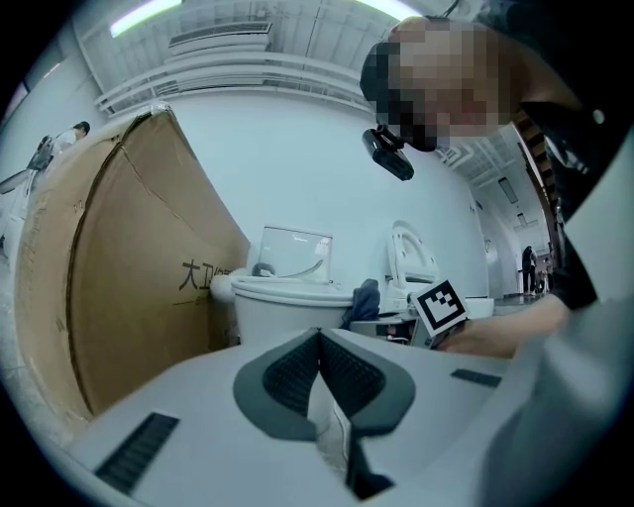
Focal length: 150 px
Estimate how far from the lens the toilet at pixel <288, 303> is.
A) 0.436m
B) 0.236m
B
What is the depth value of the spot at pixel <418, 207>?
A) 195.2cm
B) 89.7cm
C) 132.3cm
C
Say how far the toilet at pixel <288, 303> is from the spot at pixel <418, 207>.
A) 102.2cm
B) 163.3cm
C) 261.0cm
B
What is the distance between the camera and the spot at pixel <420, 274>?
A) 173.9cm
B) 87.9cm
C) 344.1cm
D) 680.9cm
B
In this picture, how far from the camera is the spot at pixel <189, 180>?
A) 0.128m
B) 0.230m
B
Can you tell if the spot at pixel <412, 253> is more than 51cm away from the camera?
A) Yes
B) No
A
